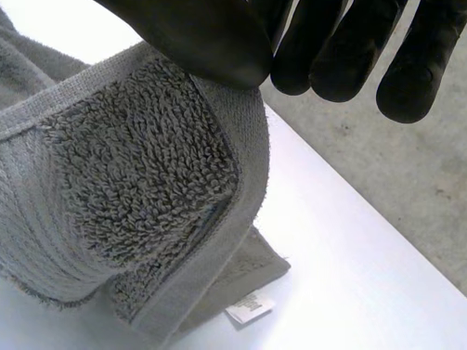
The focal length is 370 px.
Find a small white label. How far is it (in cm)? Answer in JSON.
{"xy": [256, 304], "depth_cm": 31.7}
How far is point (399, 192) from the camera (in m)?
0.679
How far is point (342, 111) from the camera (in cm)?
71.2
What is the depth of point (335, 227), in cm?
53.2
